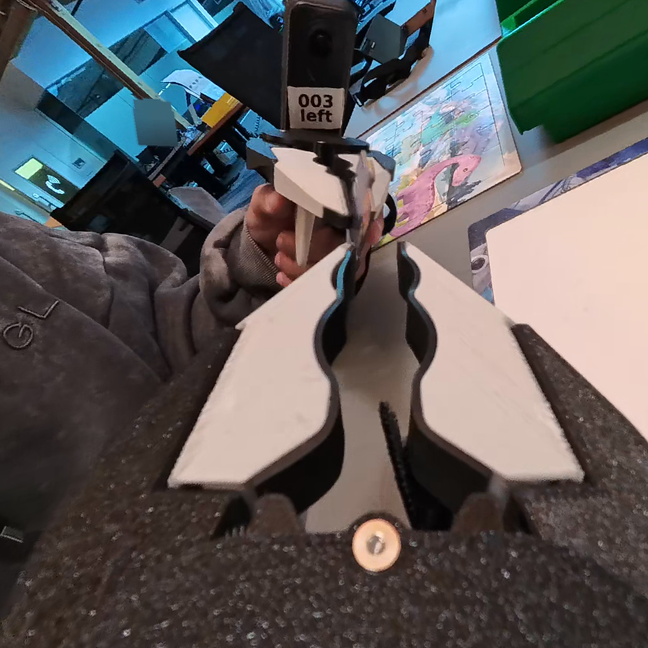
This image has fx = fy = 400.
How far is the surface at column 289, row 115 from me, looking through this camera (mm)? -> 282 millimeters.
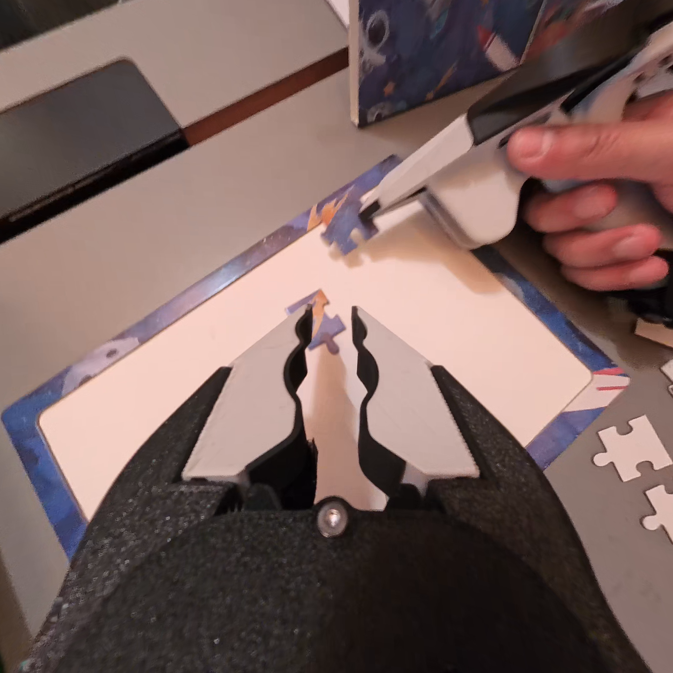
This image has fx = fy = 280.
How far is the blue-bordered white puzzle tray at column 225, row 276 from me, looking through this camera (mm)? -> 186 millimeters.
